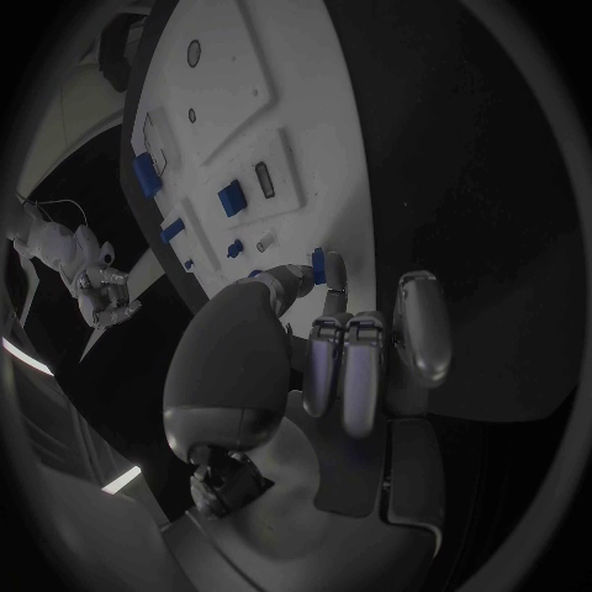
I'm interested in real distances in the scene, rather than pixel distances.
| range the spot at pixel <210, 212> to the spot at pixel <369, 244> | 19.5 cm |
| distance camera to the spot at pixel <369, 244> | 12.1 cm |
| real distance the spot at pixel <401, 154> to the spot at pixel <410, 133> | 1.3 cm |
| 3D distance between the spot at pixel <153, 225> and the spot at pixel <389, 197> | 54.1 cm |
